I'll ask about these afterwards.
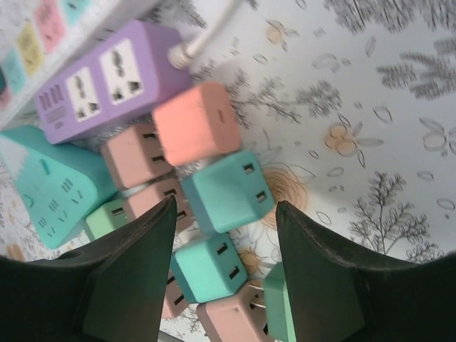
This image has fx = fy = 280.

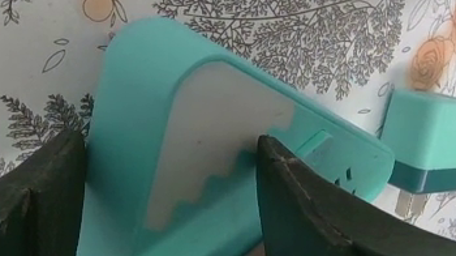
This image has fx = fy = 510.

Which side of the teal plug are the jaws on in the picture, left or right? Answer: left
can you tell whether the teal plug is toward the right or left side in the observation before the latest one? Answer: left
